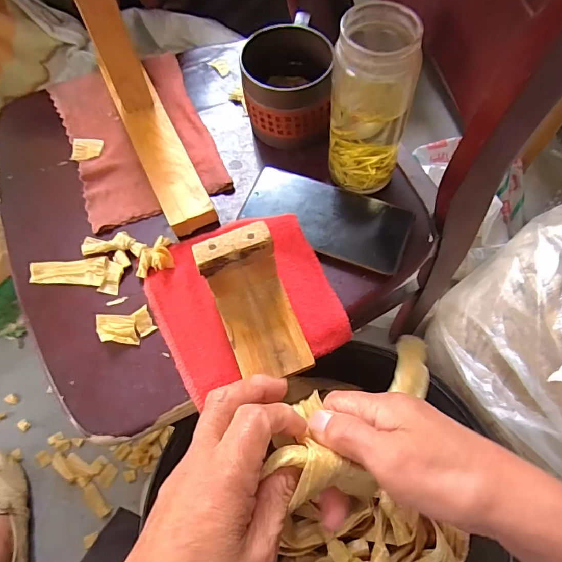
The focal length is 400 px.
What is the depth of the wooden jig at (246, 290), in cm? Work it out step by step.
Opposite edges: (230, 231), (284, 378)
Real span ≈ 12.4 cm
Span in pixels = √((284 - 230)² + (378 - 231)²) = 157 px
Distance from the camera = focal length × real span / span in pixels = 400 × 12.4 / 157 = 31.6 cm
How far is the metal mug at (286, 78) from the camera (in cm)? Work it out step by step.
Opposite edges: (286, 23), (286, 148)
Real span ≈ 13.1 cm
Span in pixels = 148 - 23 = 125 px
Distance from the camera = focal length × real span / span in pixels = 400 × 13.1 / 125 = 41.9 cm
